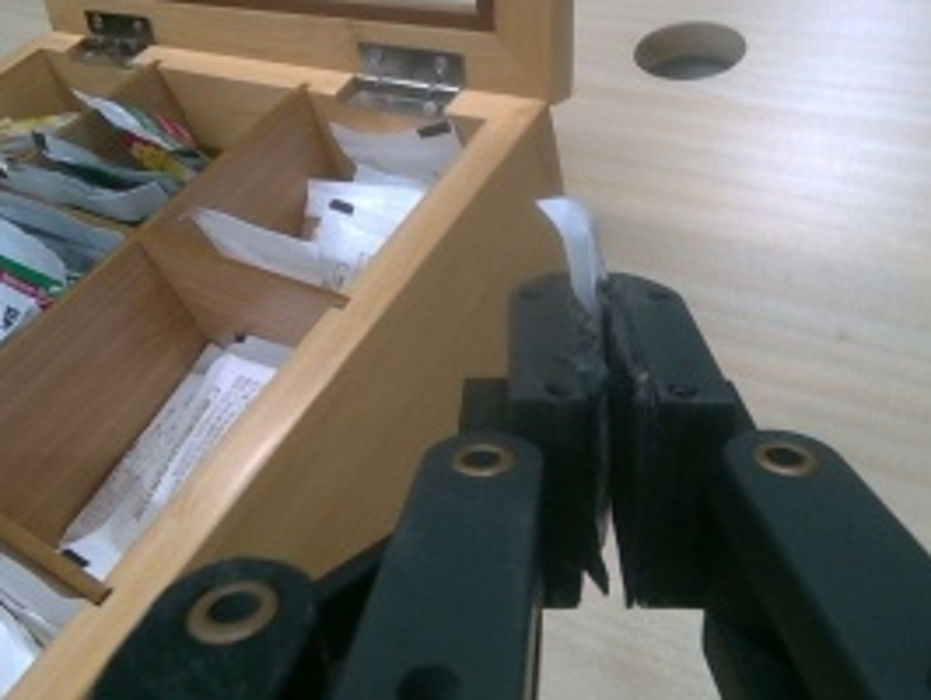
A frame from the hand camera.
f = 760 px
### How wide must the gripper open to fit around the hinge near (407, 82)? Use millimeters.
18

